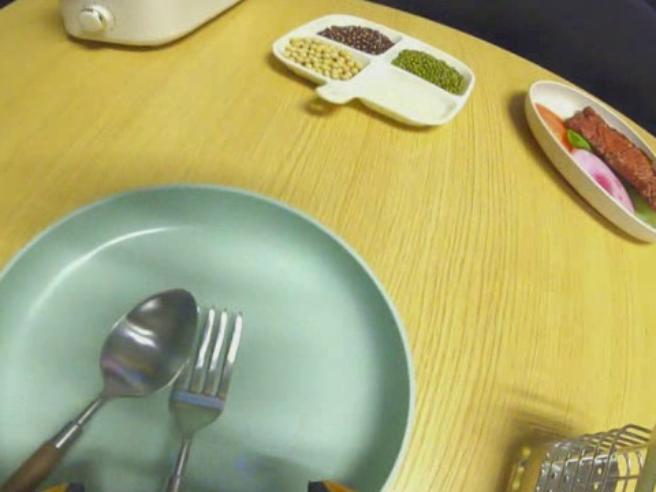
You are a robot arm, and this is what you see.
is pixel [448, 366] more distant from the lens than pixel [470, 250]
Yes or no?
No.
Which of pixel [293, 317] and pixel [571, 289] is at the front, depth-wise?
Pixel [293, 317].
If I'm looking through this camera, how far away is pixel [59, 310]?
18.2 centimeters.
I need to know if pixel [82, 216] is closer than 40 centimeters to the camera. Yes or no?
Yes.
